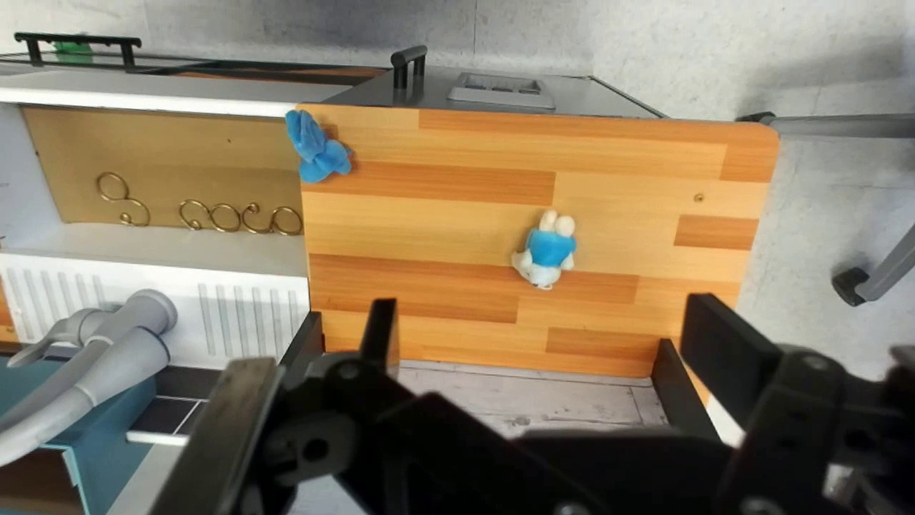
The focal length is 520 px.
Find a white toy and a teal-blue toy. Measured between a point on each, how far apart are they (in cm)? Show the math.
White toy: at (549, 249), depth ~ 45.7 cm
Teal-blue toy: at (320, 149), depth ~ 41.5 cm
Gap across the image ~ 20.4 cm
Depth gap = 45.7 - 41.5 = 4.2 cm
Distance = sqrt(gap across the image**2 + depth gap**2) = sqrt(20.4**2 + 4.2**2) = 20.8 cm
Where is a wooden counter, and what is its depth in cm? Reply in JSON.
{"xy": [644, 165], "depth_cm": 43.8}
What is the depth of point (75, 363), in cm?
45.3
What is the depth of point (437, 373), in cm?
52.2
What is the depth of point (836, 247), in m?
1.01
